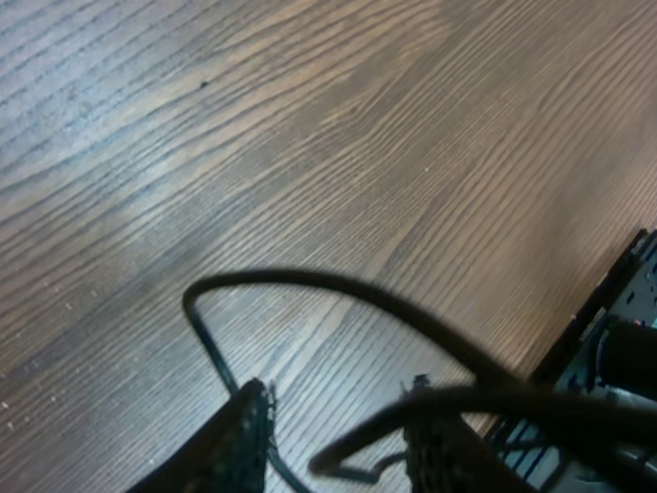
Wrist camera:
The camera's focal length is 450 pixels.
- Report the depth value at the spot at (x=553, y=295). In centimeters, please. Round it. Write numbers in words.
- Forty-one centimetres
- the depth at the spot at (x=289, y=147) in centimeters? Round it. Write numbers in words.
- Twenty-eight centimetres
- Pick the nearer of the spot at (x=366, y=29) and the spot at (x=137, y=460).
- The spot at (x=137, y=460)
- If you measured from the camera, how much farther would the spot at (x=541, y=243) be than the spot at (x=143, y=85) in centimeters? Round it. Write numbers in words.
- Sixteen centimetres
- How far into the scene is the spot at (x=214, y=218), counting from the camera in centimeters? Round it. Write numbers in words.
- Twenty-six centimetres
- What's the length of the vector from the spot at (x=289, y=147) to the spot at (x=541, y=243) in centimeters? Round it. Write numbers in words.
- Twenty-five centimetres
